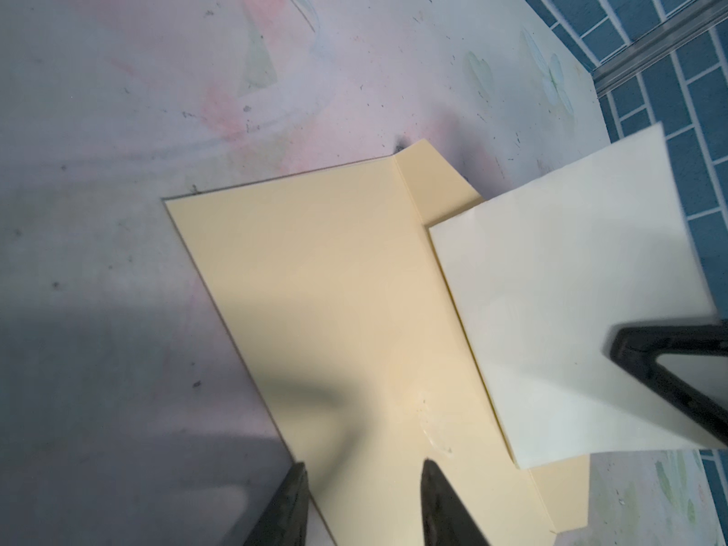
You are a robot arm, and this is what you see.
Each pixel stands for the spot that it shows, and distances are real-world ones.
[request] Distance between the point at (650,103) and the point at (315,406) please
Answer in a sentence.
[reply] They're about 71.1 centimetres apart.
[request] Looking at this photo, would you say the point at (152,447) is nearer to the camera than the point at (650,103)? (yes/no)
[reply] Yes.
[request] I want to know how far the point at (347,74) is from the point at (592,107). Answer in a sentence.
[reply] The distance is about 50.0 centimetres.
[request] the depth at the point at (315,406)? Tell me briefly.
[reply] Maybe 10.3 centimetres.
